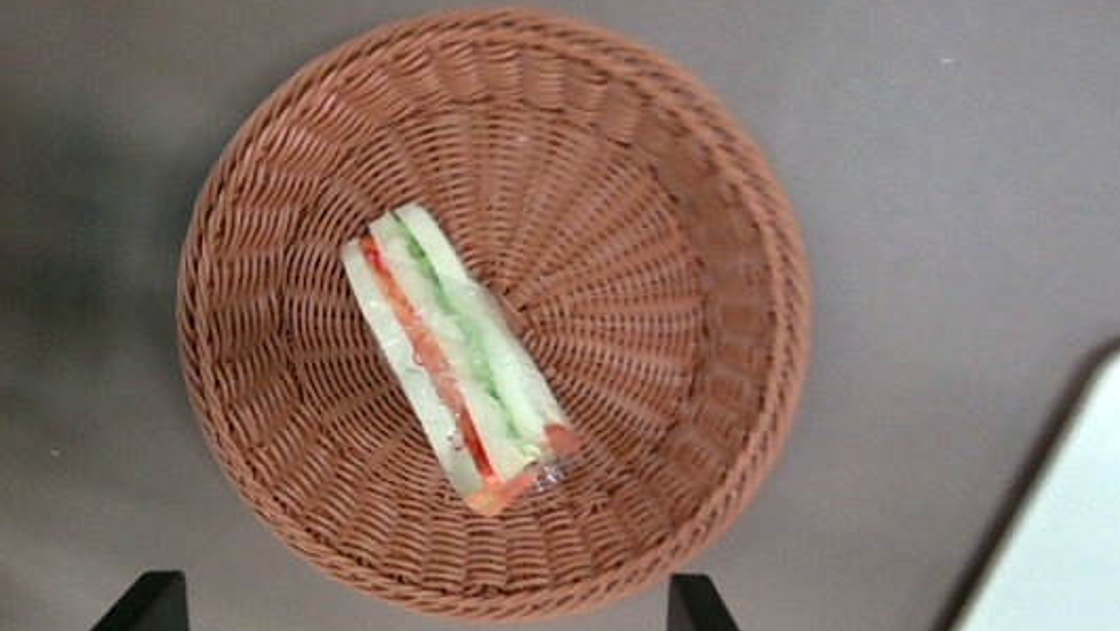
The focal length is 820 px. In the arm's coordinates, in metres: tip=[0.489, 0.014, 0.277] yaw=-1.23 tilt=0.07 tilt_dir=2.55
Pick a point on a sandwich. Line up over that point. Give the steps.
Sandwich: pixel (500, 437)
Spot straight below the gripper: (487, 359)
Error right in the image ≈ 0.007 m
Error up in the image ≈ -0.025 m
Image right, in the arm's axes = (cos(yaw), sin(yaw)) = (cos(-1.23), sin(-1.23)) = (0.334, -0.942)
Image up, in the arm's axes = (-sin(yaw), cos(yaw)) = (0.942, 0.334)
Move = error right · image right + error up · image up = 0.007 · (0.334, -0.942) + (-0.025) · (0.942, 0.334) = (-0.021, -0.015) m
Target = tip + move = (0.489, 0.014) + (-0.021, -0.015) = (0.468, -0.001) m
Length of the move = √((-0.021)² + (-0.015)²) = 0.026 m
Already lined up (within 0.02 m)? 0.026 ≥ 0.02, so no
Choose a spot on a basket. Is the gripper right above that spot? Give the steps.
Basket: pixel (595, 186)
Spot straight below the gripper: (487, 359)
Error right in the image ≈ 0.049 m
Error up in the image ≈ 0.067 m
Image right, in the arm's axes = (cos(yaw), sin(yaw)) = (cos(-1.23), sin(-1.23)) = (0.334, -0.942)
Image up, in the arm's axes = (-sin(yaw), cos(yaw)) = (0.942, 0.334)
Move = error right · image right + error up · image up = 0.049 · (0.334, -0.942) + 0.067 · (0.942, 0.334) = (0.079, -0.024) m
Target = tip + move = (0.489, 0.014) + (0.079, -0.024) = (0.568, -0.010) m
Length of the move = √(0.079² + (-0.024)²) = 0.083 m
Lined up (within 0.02 m)? 0.083 ≥ 0.02, so no
